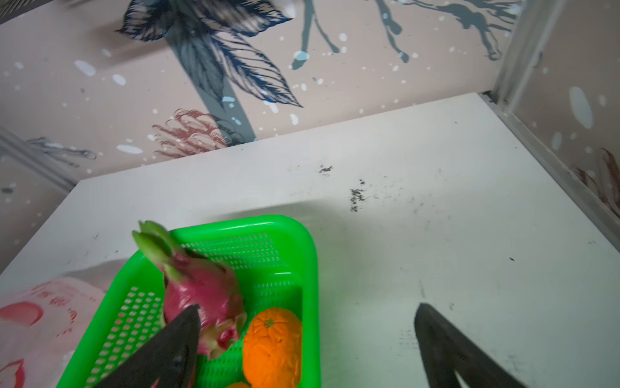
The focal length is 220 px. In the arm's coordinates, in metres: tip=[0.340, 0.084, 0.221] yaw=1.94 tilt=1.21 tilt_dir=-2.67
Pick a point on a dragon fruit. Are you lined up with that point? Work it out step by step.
Dragon fruit: at (201, 282)
Going straight down, the gripper lands at: (356, 368)
Gap right in the picture ≈ -0.162 m
Gap up in the picture ≈ 0.069 m
Picture right, in the arm's axes = (cos(yaw), sin(yaw)) = (cos(1.94), sin(1.94)) = (-0.361, 0.933)
Picture up, in the arm's axes = (-sin(yaw), cos(yaw)) = (-0.933, -0.361)
Move = gap right · picture right + gap up · picture up = -0.162 · (-0.361, 0.933) + 0.069 · (-0.933, -0.361) = (-0.006, -0.176) m
Goal = tip + move = (0.340, 0.084) + (-0.006, -0.176) = (0.334, -0.092) m
Distance to move = √((-0.006)² + (-0.176)²) = 0.176 m
Lined up (within 0.02 m)? 0.176 ≥ 0.02, so no
